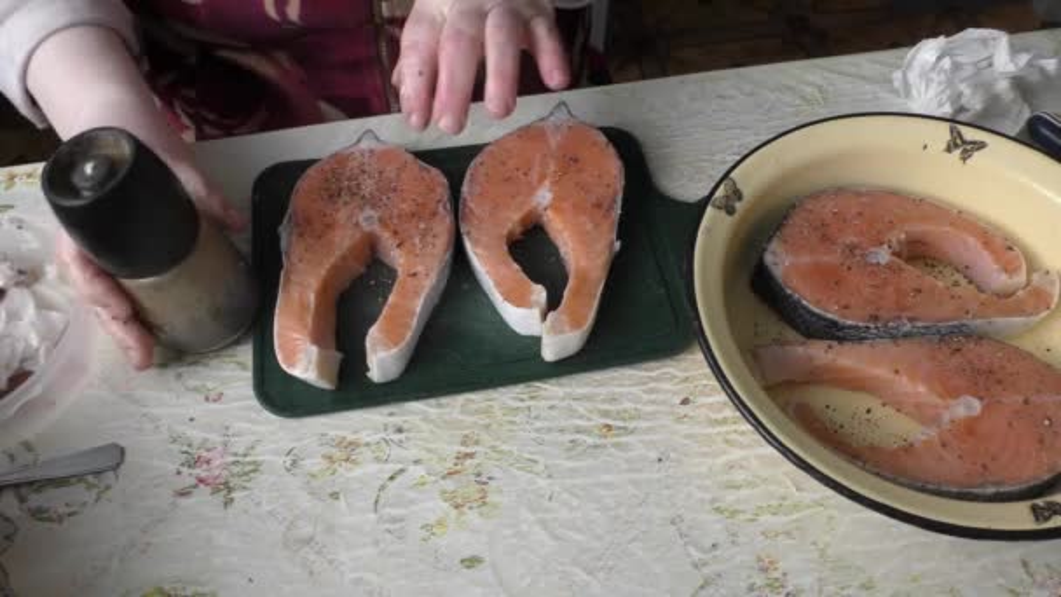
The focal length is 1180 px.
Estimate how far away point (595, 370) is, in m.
0.656
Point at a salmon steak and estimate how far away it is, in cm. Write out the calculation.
Pixel: (880, 276)
Opposite edges: (765, 255), (1058, 290)
Size in pixels = sqrt((1058 - 765)^2 + (290 - 255)^2) = 295 px
Actual size ≈ 16.6 cm
Depth = focal length * actual size / size in pixels = 1180 * 16.6 / 295 = 66.4 cm
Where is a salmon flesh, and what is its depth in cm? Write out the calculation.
Pixel: (346, 245)
Opposite edges: (316, 384), (400, 149)
Size in pixels = sqrt((400 - 316)^2 + (384 - 149)^2) = 250 px
Actual size ≈ 14.3 cm
Depth = focal length * actual size / size in pixels = 1180 * 14.3 / 250 = 67.5 cm
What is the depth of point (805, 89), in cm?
78.5
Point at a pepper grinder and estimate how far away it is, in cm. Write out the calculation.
Pixel: (150, 240)
Opposite edges: (67, 142), (236, 339)
Size in pixels = sqrt((236 - 67)^2 + (339 - 142)^2) = 260 px
Actual size ≈ 12.7 cm
Depth = focal length * actual size / size in pixels = 1180 * 12.7 / 260 = 57.6 cm
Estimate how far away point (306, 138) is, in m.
0.758
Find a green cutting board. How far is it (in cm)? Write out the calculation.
Pixel: (470, 311)
Opposite edges: (253, 339), (683, 273)
Size in pixels = sqrt((683 - 253)^2 + (339 - 273)^2) = 435 px
Actual size ≈ 24.7 cm
Depth = focal length * actual size / size in pixels = 1180 * 24.7 / 435 = 67.0 cm
